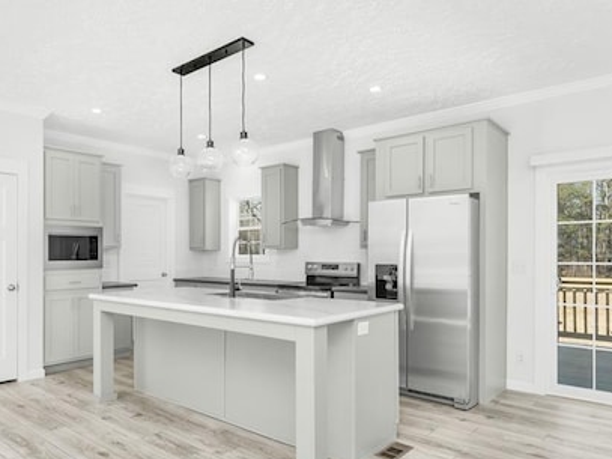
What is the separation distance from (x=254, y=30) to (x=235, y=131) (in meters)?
2.56

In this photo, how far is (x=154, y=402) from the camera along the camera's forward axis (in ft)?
12.2

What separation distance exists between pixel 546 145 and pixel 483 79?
88cm

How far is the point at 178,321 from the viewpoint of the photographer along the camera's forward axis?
305cm

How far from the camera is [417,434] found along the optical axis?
3.26 meters

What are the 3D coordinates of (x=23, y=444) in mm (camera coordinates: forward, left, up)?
(2802, 1803, -1370)

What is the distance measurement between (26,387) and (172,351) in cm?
158

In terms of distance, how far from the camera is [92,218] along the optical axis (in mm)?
5094

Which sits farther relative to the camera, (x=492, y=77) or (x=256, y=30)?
(x=492, y=77)

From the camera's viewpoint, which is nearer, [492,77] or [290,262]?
[492,77]

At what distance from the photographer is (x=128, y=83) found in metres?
3.95

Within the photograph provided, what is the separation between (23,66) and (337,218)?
330 centimetres

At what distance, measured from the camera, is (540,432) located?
11.0 feet

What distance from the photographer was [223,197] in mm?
6856

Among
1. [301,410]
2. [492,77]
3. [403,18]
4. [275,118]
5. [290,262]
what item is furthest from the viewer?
[290,262]

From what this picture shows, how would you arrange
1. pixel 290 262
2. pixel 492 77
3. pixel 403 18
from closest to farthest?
pixel 403 18 → pixel 492 77 → pixel 290 262

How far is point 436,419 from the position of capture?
3597mm

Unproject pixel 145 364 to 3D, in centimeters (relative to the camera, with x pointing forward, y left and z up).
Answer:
(391, 138, -116)

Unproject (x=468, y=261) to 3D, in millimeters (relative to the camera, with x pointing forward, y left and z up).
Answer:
(3982, -1295, -265)

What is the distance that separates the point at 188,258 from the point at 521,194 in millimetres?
4438

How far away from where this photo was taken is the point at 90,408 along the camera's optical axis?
11.6 ft

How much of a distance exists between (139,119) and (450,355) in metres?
3.83

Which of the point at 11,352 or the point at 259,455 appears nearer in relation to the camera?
the point at 259,455
